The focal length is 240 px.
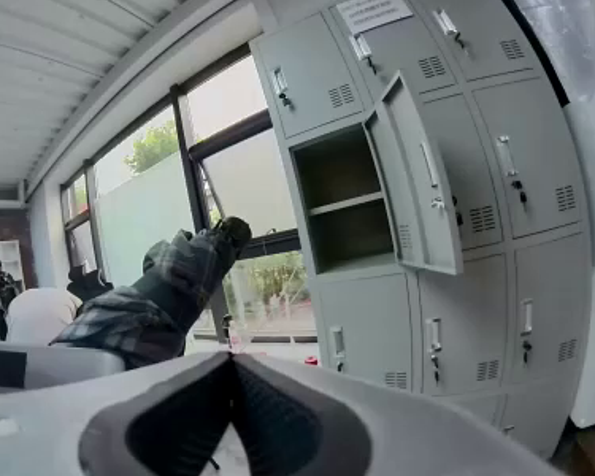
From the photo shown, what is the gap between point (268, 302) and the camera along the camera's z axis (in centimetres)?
181.7

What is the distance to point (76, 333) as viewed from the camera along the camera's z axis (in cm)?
10.3

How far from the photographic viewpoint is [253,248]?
1657mm

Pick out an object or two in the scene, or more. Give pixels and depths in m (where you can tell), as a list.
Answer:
- grey locker bank [460, 202]
- umbrella [146, 297]: 0.139 m

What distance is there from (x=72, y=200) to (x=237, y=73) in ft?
10.059

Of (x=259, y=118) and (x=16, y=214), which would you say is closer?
(x=259, y=118)

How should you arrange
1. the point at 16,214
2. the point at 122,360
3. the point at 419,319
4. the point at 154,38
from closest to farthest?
the point at 122,360, the point at 419,319, the point at 154,38, the point at 16,214

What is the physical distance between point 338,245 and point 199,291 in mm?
1047

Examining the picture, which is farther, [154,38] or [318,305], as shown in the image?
[154,38]

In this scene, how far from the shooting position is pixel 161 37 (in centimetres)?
128.6

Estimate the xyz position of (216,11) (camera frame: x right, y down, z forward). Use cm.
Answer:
(-45.2, -162.1, 126.1)

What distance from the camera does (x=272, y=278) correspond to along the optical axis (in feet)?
5.852

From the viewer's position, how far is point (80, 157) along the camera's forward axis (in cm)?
215.3

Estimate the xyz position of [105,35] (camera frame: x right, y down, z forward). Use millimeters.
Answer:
(-1383, -1665, 1143)

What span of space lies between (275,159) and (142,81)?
1353 mm

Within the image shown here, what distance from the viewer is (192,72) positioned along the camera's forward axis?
167.2cm

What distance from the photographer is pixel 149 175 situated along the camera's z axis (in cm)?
198.1

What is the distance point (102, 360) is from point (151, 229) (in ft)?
7.625
